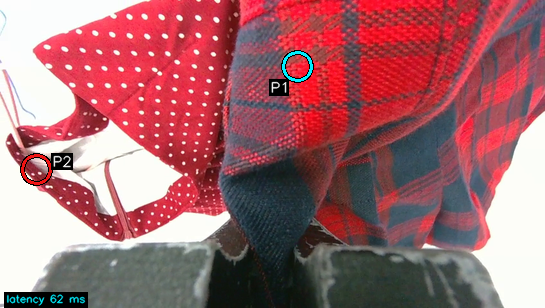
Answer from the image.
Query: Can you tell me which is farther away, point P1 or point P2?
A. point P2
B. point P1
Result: A. point P2
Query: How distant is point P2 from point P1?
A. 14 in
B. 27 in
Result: A. 14 in
